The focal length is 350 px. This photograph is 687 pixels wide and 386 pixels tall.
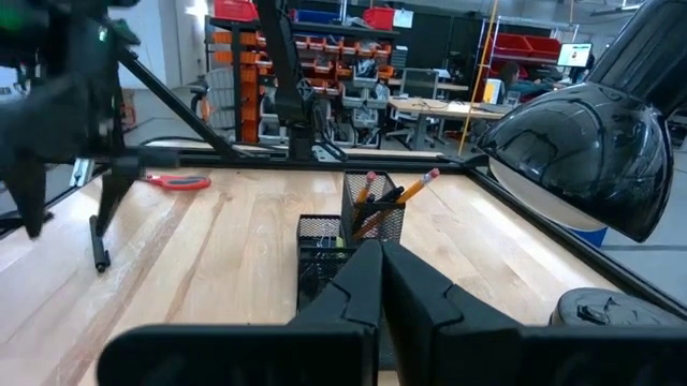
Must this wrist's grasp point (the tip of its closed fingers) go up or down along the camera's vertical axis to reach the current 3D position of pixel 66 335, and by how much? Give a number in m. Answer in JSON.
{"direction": "down", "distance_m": 0.098}

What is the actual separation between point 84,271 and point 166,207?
166 millimetres

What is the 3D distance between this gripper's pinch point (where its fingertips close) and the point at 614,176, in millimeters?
193

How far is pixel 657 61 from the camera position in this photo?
214mm

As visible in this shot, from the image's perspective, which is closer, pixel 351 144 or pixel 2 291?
pixel 2 291

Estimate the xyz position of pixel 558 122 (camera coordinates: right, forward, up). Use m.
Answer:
(0.145, 0.235, 0.049)

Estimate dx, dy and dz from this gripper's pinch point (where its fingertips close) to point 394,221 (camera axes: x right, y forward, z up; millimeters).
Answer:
(39, 241, -9)

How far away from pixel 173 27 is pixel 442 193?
4531mm

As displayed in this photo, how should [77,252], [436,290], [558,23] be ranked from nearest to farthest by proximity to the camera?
[436,290], [77,252], [558,23]

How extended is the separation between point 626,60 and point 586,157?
0.068 metres

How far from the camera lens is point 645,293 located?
387mm

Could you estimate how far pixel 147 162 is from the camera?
329 mm

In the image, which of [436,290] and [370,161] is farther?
[370,161]

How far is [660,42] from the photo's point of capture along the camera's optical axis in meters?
0.214

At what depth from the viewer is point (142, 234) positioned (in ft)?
1.444

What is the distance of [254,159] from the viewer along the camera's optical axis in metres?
0.701

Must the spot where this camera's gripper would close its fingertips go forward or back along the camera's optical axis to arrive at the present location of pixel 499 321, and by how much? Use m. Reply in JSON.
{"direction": "back", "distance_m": 0.052}

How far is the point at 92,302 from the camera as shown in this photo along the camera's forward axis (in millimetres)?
323

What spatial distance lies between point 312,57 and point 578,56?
3205 mm

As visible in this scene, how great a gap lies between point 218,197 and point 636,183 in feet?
1.710

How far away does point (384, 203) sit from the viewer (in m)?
0.339

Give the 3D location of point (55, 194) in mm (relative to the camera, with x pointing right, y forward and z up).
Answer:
(-437, 518, 0)

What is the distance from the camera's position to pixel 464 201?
0.635m

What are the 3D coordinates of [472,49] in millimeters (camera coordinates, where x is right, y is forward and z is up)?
(1398, 3799, 1592)

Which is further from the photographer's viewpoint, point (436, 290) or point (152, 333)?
point (436, 290)

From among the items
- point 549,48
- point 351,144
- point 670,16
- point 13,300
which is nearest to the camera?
point 670,16

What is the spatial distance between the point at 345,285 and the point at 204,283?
0.333m
